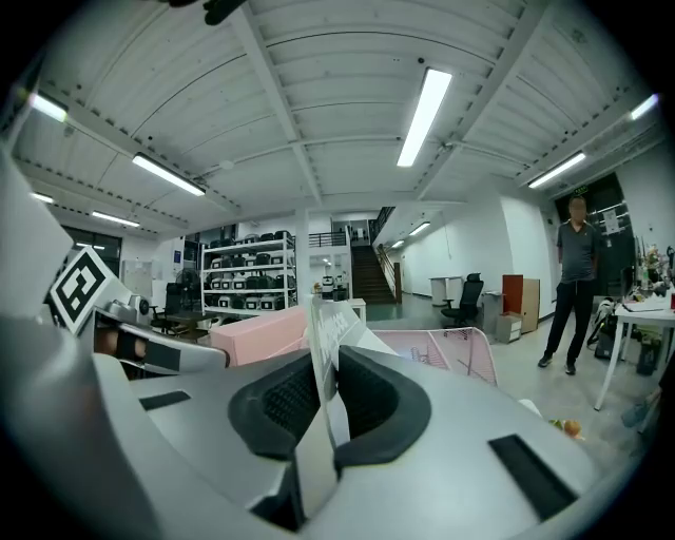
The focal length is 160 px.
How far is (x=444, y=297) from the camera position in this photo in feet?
11.45

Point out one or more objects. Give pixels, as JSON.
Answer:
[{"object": "white cover", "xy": [327, 338]}, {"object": "person", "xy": [575, 284]}]

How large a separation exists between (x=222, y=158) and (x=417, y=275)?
19.107 feet

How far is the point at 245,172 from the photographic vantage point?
2.12 meters

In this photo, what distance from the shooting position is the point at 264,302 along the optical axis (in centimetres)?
278.7

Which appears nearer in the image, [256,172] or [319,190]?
[256,172]

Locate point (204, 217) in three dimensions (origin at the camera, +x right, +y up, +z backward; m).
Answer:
(-3.429, 1.301, -3.346)

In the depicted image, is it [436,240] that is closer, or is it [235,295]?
[235,295]

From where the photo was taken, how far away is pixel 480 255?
2534mm

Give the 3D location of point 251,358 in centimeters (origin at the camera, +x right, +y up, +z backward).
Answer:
(-11.7, -12.5, -18.8)

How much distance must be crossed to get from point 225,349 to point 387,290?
4986 mm

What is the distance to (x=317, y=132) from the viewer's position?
61.98 inches

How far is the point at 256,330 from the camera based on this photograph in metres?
0.20

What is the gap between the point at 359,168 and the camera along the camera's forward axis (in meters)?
2.30

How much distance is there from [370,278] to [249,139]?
451.8cm

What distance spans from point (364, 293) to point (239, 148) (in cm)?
455.3

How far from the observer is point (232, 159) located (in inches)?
63.85

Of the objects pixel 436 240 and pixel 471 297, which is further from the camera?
pixel 436 240
